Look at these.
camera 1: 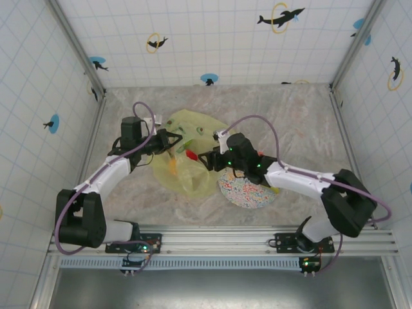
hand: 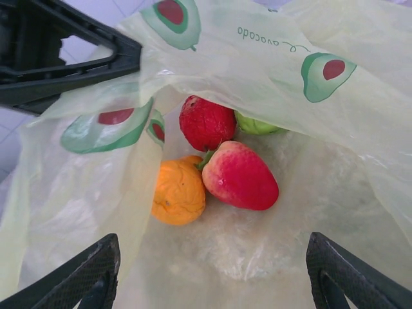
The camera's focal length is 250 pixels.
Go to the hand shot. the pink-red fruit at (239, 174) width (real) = 7.3 cm.
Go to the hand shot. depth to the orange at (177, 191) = 23.4 cm.
